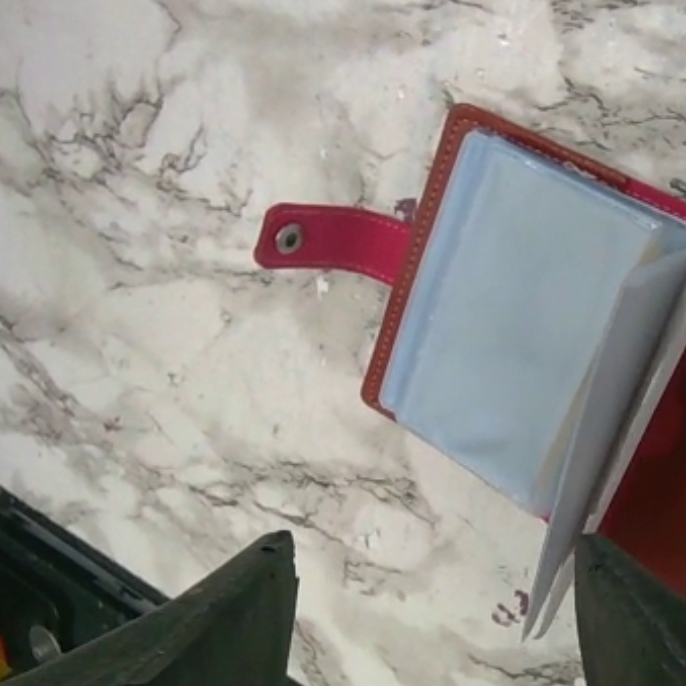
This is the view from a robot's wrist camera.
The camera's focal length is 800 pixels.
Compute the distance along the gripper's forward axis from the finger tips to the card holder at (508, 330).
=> 9.5cm
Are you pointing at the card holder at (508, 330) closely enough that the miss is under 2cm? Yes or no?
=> no
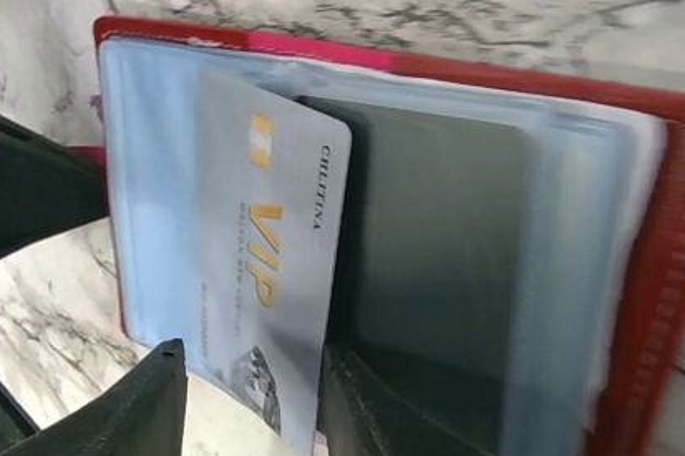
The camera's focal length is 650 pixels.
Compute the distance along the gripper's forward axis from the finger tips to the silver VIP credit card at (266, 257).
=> 1.9cm
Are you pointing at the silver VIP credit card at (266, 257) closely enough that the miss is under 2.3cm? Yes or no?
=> yes
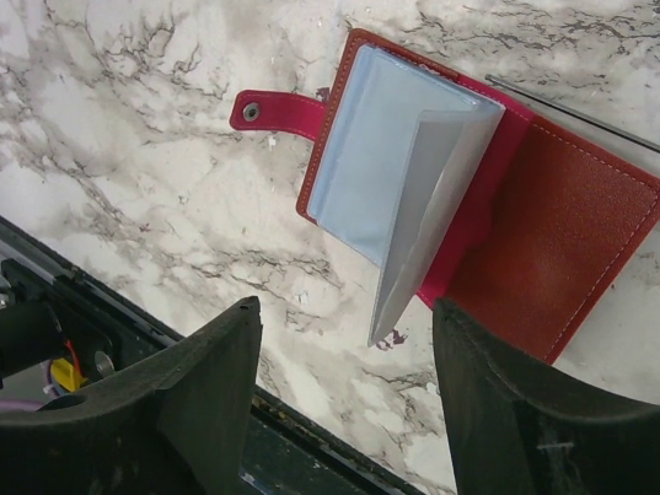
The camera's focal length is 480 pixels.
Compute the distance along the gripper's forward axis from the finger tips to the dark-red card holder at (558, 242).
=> 4.8cm
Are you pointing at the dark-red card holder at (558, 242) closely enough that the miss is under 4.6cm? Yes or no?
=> no
